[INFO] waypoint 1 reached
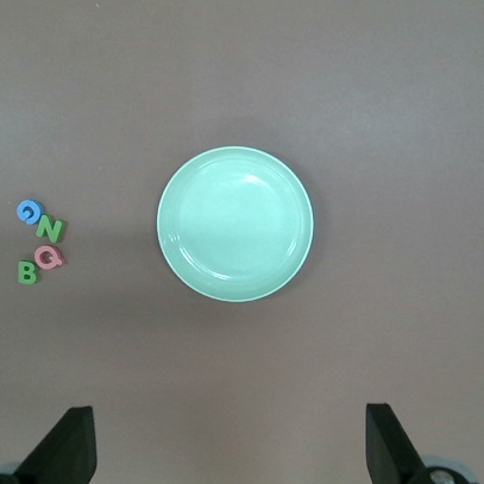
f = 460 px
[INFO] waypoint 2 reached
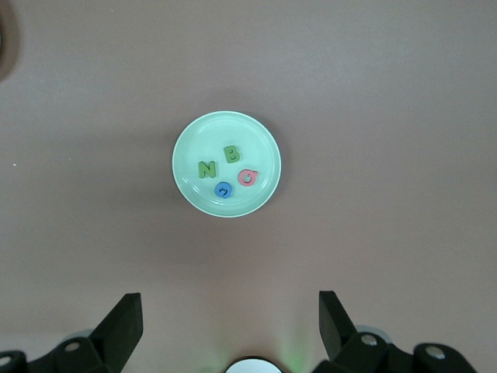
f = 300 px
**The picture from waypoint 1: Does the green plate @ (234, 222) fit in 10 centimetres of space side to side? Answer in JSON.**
{"estimate": false}

